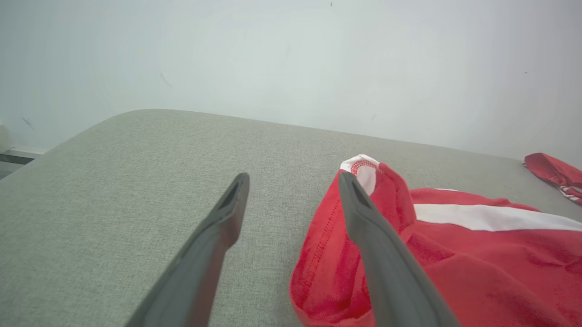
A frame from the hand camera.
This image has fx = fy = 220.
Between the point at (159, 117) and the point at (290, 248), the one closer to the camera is the point at (290, 248).
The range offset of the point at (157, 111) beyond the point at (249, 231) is 232 mm.
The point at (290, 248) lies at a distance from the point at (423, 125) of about 626 mm.
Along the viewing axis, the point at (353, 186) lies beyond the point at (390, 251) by 29 mm.
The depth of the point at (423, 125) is 644 mm.
